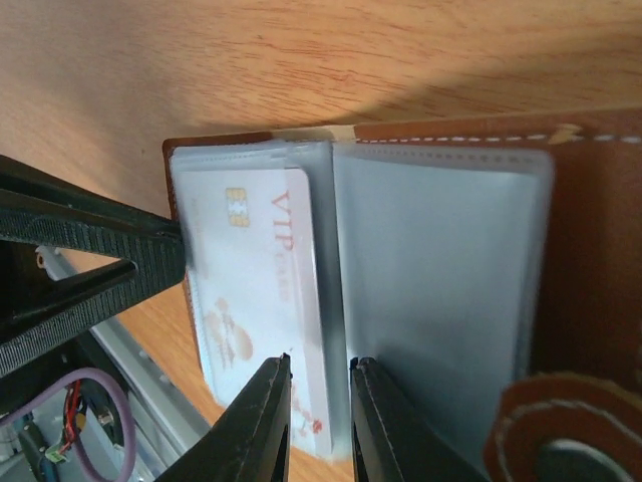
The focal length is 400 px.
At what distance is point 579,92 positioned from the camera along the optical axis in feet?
0.216

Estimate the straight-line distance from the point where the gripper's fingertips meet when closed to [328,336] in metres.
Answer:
0.011

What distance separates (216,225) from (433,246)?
0.072 metres

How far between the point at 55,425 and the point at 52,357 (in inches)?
13.67

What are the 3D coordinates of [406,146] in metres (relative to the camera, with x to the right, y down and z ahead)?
(0.017, -0.018, 0.076)

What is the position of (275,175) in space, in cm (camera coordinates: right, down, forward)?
(-1.1, -1.6, 9.9)

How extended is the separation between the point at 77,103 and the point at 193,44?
0.420ft

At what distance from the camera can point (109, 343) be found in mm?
289

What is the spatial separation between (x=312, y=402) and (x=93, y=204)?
0.328 feet

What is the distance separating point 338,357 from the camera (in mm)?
105

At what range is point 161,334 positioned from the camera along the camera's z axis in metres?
0.219

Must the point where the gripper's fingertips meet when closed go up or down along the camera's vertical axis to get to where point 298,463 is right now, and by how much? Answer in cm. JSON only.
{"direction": "down", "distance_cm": 5.4}

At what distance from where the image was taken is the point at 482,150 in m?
0.065

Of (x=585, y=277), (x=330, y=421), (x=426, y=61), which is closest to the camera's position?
(x=585, y=277)

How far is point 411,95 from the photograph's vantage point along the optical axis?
0.283 ft

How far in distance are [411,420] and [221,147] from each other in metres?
0.088

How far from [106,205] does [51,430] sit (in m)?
0.626

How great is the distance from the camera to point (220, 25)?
0.406 feet

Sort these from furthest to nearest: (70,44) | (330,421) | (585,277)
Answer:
1. (70,44)
2. (330,421)
3. (585,277)

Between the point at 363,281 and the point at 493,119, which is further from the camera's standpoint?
the point at 363,281

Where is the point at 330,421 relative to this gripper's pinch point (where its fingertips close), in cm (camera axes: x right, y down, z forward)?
(0.3, 1.7, 1.4)

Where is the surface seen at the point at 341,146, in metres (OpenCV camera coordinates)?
(0.005, -0.021, 0.092)

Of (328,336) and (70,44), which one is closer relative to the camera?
(328,336)

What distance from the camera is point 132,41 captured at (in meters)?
0.164

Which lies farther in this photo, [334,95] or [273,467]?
[334,95]

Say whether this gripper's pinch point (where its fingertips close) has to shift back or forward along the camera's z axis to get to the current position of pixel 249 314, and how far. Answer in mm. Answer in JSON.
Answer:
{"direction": "forward", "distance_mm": 25}

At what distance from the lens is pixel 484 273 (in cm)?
6.7
